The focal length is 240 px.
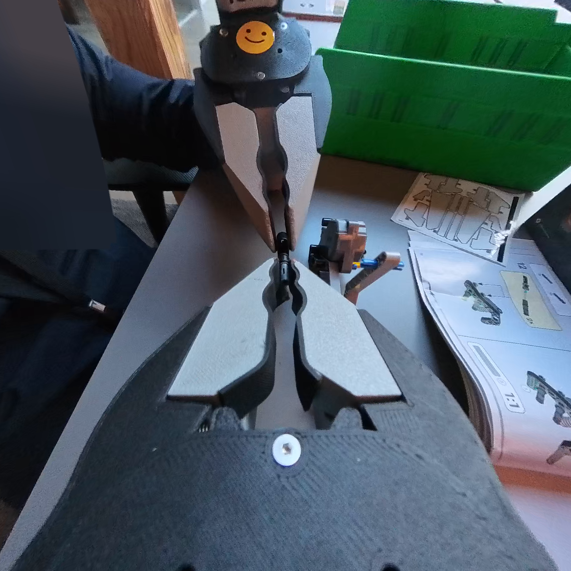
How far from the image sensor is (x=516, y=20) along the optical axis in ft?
0.963

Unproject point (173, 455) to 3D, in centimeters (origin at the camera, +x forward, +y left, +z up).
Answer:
(4.9, 2.3, -3.5)

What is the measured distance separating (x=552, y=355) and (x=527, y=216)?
169 millimetres

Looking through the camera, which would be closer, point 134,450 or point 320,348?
point 134,450

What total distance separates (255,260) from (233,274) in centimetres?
2.5

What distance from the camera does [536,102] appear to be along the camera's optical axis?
0.206 m

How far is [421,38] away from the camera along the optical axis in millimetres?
326

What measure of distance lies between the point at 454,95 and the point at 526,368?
23.5 cm

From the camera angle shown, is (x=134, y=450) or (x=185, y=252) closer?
(x=134, y=450)

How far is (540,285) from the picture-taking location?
0.210 metres

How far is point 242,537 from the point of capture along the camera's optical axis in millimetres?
39

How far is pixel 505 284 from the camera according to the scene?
210 millimetres

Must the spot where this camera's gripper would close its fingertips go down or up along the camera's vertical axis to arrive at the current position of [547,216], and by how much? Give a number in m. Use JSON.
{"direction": "up", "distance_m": 0.051}

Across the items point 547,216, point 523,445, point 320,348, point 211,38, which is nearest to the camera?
point 320,348

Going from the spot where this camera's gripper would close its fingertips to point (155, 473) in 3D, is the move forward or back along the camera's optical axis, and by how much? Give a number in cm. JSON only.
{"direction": "back", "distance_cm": 10.7}

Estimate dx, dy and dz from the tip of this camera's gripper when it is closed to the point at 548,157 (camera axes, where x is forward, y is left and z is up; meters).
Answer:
(0.087, -0.263, 0.114)

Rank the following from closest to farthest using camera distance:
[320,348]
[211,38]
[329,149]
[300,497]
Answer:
[300,497] → [320,348] → [211,38] → [329,149]

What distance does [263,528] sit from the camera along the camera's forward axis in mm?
40

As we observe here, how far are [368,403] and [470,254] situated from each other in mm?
234

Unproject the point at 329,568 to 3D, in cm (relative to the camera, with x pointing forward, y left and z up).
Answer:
(3.6, -0.7, -4.3)

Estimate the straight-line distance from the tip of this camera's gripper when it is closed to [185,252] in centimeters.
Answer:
12.2

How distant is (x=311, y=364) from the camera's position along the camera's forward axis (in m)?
0.073

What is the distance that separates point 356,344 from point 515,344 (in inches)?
6.53

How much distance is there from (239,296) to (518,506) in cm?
19.7

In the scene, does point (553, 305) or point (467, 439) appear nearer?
point (467, 439)

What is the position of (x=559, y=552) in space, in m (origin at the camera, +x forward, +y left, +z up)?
(0.127, -0.145, -0.142)

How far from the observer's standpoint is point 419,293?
20.8cm
